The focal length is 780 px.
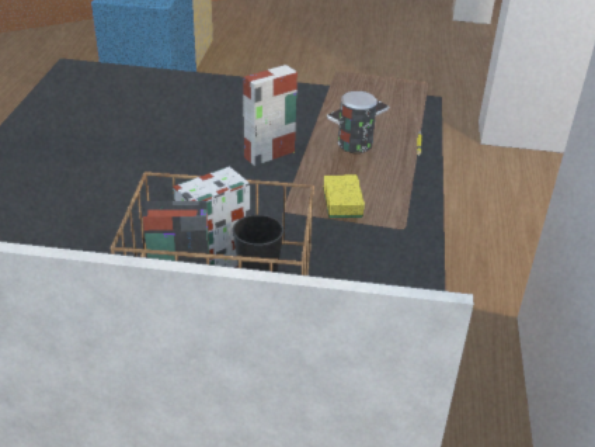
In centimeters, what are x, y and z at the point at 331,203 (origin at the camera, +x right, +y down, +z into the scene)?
(6.3, -3.7, 142.5)

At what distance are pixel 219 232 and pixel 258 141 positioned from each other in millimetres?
355

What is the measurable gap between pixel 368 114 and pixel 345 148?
3.56 inches

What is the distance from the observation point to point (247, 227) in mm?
1253

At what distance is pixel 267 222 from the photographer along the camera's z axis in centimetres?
125.2

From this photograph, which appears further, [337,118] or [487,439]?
[487,439]

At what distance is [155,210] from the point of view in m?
1.14

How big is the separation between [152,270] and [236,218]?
8.98 inches

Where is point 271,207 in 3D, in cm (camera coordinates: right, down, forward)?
(-4.8, -3.0, 146.3)

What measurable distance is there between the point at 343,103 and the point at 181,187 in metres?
0.49

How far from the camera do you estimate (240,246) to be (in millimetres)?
1202

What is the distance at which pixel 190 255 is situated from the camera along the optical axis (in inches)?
44.84

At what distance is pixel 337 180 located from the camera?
1.49 m

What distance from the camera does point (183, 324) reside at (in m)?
1.11

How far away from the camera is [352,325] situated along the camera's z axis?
3.510 ft

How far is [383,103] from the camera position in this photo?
1.82m

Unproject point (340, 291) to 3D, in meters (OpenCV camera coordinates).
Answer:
(0.057, 0.091, 1.037)

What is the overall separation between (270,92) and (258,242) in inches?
14.34

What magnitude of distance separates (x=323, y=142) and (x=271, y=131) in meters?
0.15
